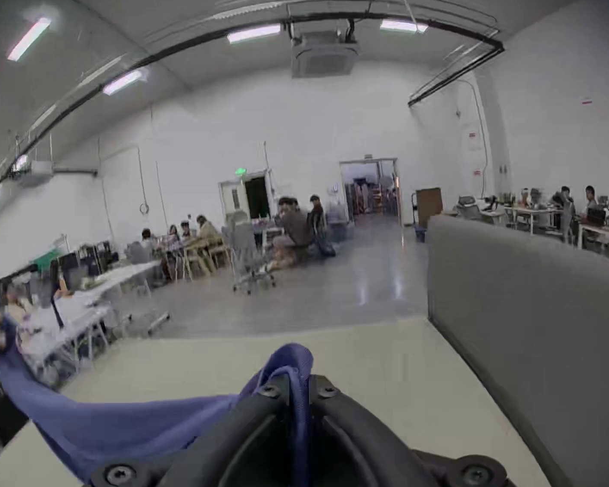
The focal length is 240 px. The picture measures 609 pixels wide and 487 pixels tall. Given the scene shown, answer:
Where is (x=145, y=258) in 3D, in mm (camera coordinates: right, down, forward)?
(-2991, 219, 3979)

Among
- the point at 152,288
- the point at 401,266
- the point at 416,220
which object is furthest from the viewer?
the point at 416,220

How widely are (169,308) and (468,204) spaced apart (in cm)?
508.1

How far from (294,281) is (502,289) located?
3.187m

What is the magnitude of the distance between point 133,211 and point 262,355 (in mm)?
7862

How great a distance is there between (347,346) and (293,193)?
19.803 feet

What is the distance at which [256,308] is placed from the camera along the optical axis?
2.798m

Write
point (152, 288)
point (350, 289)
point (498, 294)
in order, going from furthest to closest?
1. point (152, 288)
2. point (350, 289)
3. point (498, 294)

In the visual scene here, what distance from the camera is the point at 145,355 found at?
1093 mm

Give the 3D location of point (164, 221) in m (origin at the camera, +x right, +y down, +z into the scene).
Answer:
(-4.273, -0.772, 6.721)

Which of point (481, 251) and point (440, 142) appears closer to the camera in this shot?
point (481, 251)

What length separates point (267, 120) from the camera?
20.883 ft

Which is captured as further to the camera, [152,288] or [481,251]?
[152,288]

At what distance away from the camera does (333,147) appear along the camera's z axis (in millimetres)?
6537

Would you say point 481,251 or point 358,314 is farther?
point 358,314

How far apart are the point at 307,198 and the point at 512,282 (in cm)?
642.3

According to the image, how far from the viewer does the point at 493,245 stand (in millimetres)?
585

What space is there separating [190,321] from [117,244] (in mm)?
6548

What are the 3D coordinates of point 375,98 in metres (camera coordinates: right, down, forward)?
(2.064, -4.305, 6.262)

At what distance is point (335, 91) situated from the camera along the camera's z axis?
6.238m

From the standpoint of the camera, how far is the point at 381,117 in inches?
251.02

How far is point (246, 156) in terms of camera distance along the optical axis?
6528mm

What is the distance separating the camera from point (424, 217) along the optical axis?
4871 millimetres
